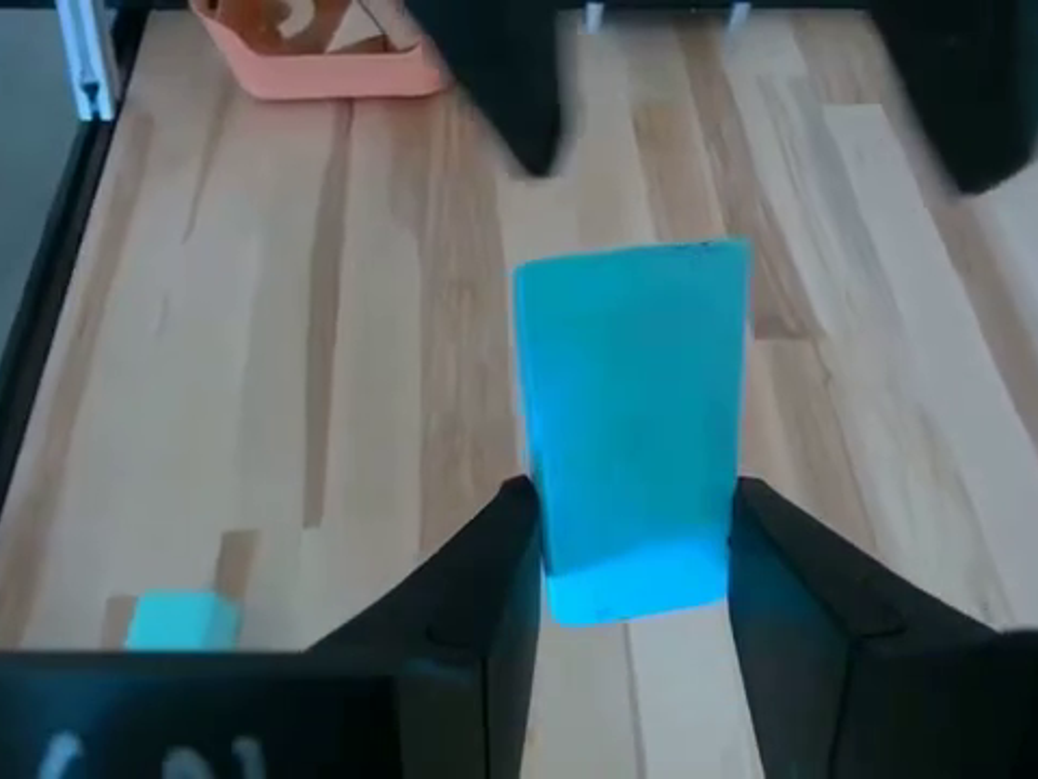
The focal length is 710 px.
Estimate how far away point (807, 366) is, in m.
0.37
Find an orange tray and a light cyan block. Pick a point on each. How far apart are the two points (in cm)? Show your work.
Orange tray: pixel (286, 68), depth ≈ 42.3 cm
Light cyan block: pixel (626, 314), depth ≈ 8.8 cm
Offset in the image plane ≈ 25.4 cm
Depth offset = 42.3 - 8.8 = 33.5 cm
Straight-line distance = √(offset in the image plane² + depth offset²) = √(25.4² + 33.5²) = 42.0 cm
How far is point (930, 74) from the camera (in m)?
0.11
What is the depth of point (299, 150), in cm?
42.7
